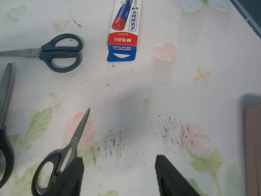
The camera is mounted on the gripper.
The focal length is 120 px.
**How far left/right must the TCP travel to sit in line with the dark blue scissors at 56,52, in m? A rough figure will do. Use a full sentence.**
The left/right displacement of the dark blue scissors at 56,52 relative to the tool tip is 0.10 meters left.

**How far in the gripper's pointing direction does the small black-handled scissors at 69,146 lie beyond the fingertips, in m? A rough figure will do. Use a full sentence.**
Along the gripper's pointing direction, the small black-handled scissors at 69,146 lies ahead of the fingertips by 0.06 meters.

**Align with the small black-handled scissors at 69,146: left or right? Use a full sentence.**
Relative to the end effector, the small black-handled scissors at 69,146 falls on the left.

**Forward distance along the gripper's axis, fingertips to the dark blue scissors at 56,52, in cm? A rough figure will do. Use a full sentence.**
Measured along the approach axis, the fingertips are short of the dark blue scissors at 56,52 by 15 centimeters.

